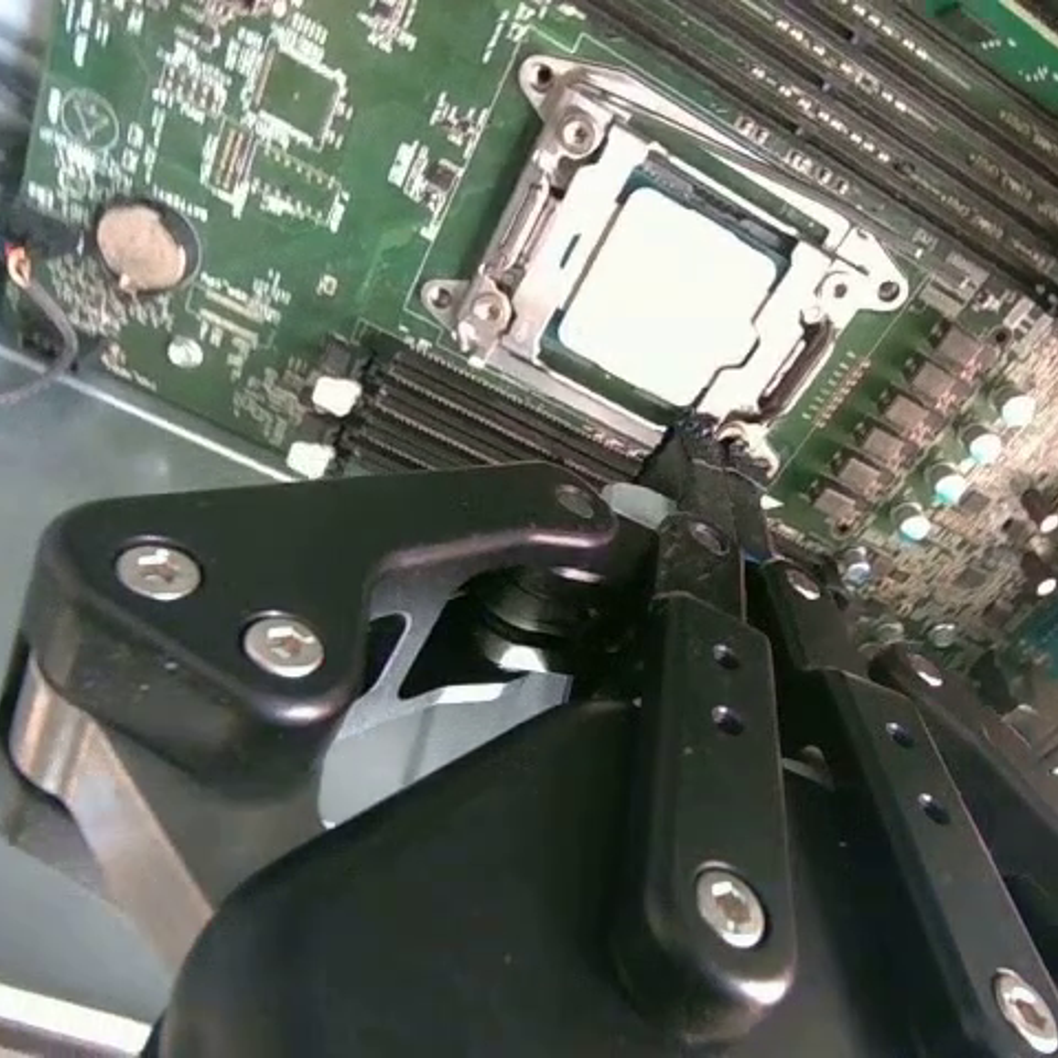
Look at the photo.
1. Estimate the distance from the camera to the cpu @ 662,287.
Around 20.4 cm.
2. What's the cpu @ 662,287's width?
Somewhere near 4.2 cm.
